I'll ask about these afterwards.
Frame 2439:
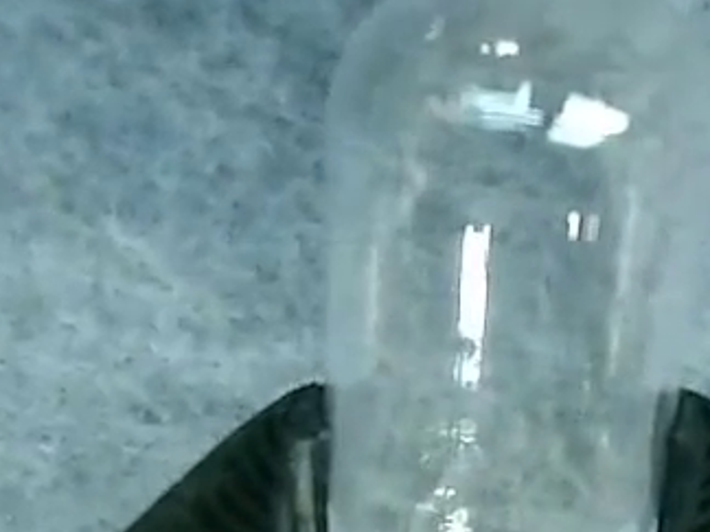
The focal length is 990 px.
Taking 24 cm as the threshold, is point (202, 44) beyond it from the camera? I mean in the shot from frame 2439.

no

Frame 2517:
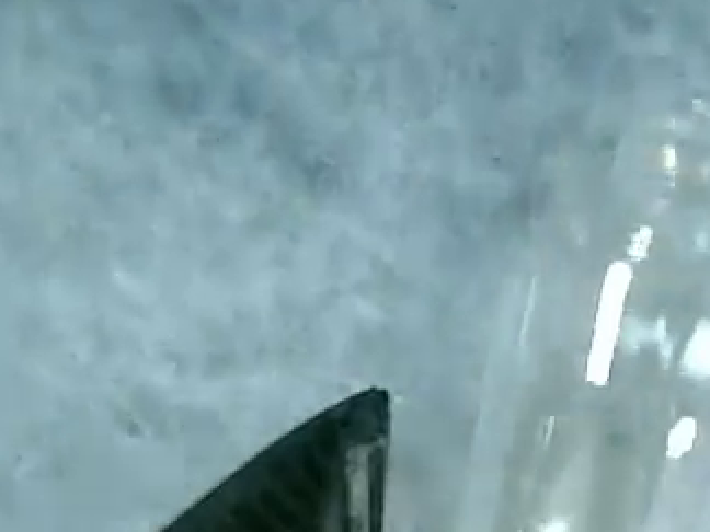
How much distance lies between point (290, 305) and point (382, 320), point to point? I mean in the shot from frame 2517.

1.5 cm

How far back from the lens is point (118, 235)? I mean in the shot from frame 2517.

15.8 cm

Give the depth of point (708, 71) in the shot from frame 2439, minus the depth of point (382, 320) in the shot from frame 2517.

-4.5 cm

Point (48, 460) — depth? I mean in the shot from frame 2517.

18.1 cm

